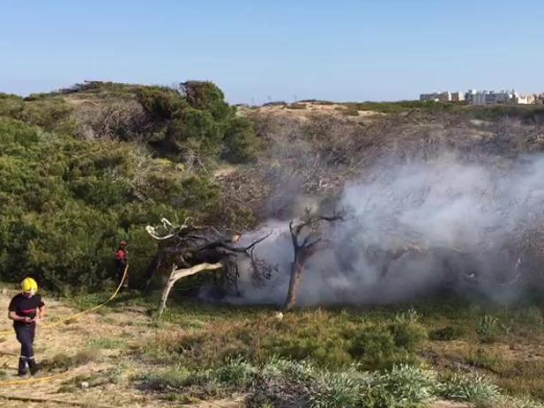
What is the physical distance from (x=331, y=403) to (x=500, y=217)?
1063 centimetres

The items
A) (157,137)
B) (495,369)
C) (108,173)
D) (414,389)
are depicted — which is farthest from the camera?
(157,137)

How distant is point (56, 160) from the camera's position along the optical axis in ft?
87.3

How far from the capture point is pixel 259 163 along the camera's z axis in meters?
23.0

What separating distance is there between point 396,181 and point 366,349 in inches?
350

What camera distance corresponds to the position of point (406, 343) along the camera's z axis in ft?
36.2

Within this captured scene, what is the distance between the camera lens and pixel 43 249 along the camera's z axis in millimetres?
17394

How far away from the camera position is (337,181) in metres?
18.7

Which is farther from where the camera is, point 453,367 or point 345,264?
point 345,264

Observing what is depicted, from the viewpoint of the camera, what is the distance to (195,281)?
1768cm

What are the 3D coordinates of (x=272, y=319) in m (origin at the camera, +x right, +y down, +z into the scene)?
(0.00, 2.22, 13.04)

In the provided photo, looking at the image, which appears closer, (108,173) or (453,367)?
(453,367)

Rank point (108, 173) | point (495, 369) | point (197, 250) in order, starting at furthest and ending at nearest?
point (108, 173), point (197, 250), point (495, 369)

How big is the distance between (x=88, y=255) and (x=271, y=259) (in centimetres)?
460

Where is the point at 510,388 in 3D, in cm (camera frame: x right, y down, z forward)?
(330, 256, 923)

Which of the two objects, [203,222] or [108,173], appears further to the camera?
[108,173]

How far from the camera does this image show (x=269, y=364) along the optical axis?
9161mm

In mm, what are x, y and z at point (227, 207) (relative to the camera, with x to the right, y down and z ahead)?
(-1215, 97, 18868)

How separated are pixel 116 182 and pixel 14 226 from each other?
471 centimetres

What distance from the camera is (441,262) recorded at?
16.6m

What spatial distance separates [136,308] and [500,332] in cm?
806

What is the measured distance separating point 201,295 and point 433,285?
5777mm

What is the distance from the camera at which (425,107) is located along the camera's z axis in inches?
1926
